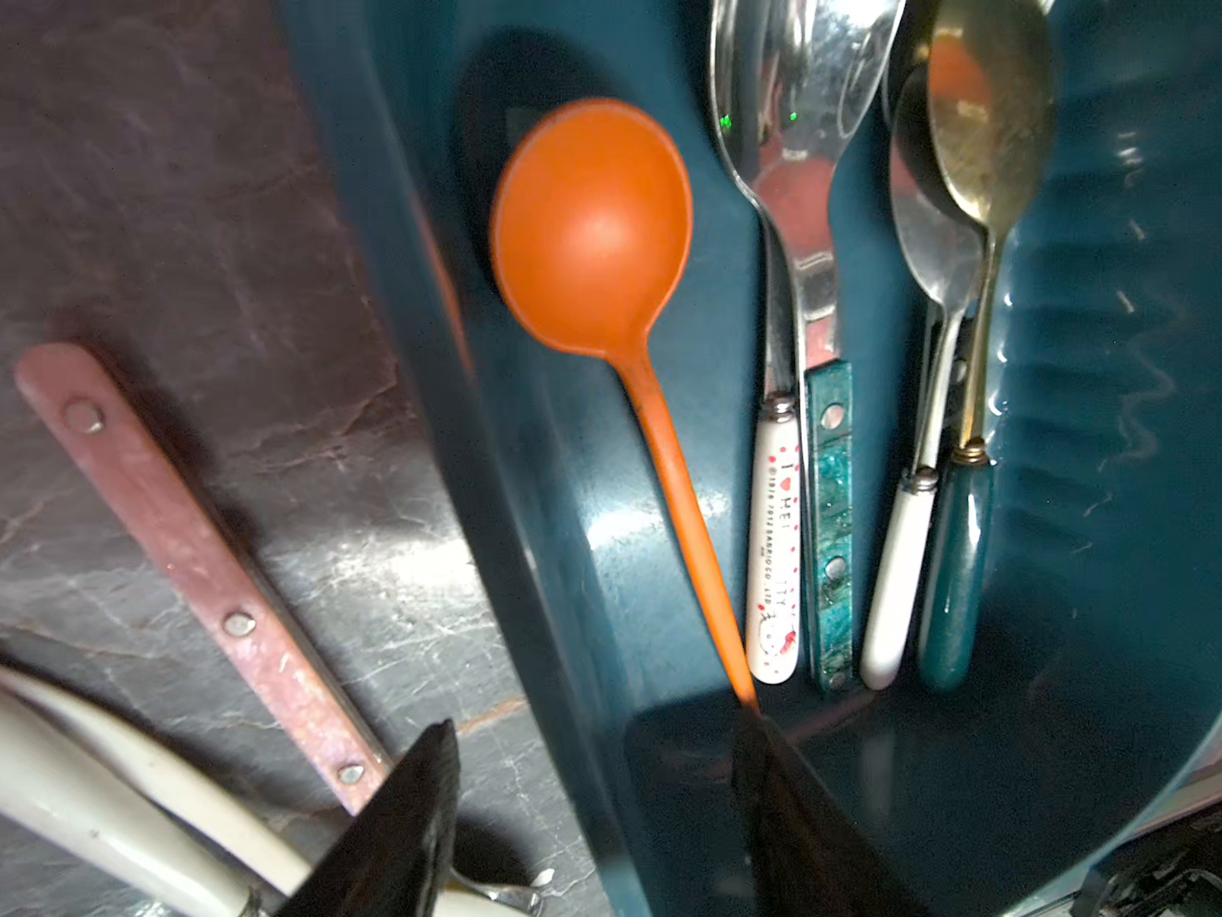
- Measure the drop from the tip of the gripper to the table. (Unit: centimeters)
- I'd estimate 4.9 centimetres.
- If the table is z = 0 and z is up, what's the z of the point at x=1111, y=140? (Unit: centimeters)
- Its height is 2.1 centimetres.
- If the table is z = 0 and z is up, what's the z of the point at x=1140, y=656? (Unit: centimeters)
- It's 5.0 centimetres up.
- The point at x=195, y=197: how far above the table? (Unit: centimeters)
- It's 0.0 centimetres up.
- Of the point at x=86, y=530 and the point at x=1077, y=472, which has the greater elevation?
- The point at x=1077, y=472 is higher.
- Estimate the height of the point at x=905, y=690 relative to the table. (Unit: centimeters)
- Its height is 1.5 centimetres.
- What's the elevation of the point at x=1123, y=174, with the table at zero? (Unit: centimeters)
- It's 2.4 centimetres up.
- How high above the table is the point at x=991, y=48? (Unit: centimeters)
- It's 1.7 centimetres up.
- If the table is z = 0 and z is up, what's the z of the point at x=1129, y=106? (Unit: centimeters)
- Its height is 2.3 centimetres.
